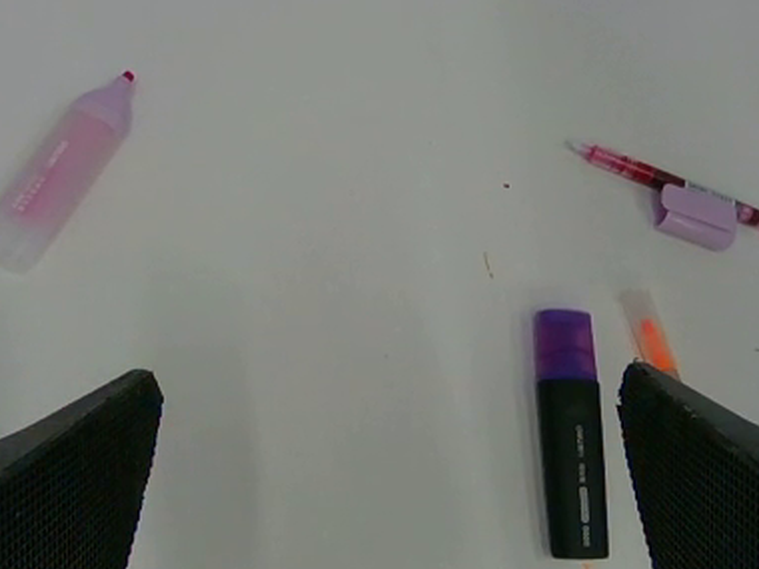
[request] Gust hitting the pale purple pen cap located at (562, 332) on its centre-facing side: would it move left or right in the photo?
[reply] right
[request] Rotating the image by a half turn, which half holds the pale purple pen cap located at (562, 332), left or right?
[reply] left
